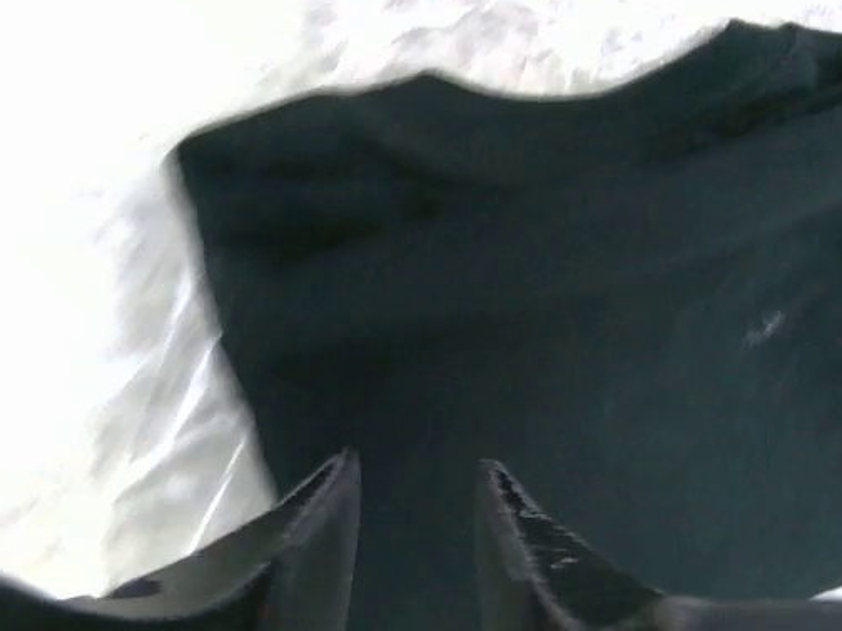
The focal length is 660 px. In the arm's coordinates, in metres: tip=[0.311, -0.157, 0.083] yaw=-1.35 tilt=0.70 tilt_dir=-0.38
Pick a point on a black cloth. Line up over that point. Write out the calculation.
Black cloth: pixel (632, 291)
Spot straight below the gripper: (338, 393)
Gap right in the picture ≈ 0.104 m
Gap up in the picture ≈ 0.028 m
Picture right, in the arm's axes = (cos(yaw), sin(yaw)) = (cos(-1.35), sin(-1.35)) = (0.219, -0.976)
Picture up, in the arm's axes = (-sin(yaw), cos(yaw)) = (0.976, 0.219)
Move = gap right · picture right + gap up · picture up = 0.104 · (0.219, -0.976) + 0.028 · (0.976, 0.219) = (0.050, -0.095) m
Goal = tip + move = (0.311, -0.157) + (0.050, -0.095) = (0.361, -0.252) m
Distance to move = √(0.050² + (-0.095)²) = 0.107 m
Lined up already (within 0.02 m)? 0.107 ≥ 0.02, so no
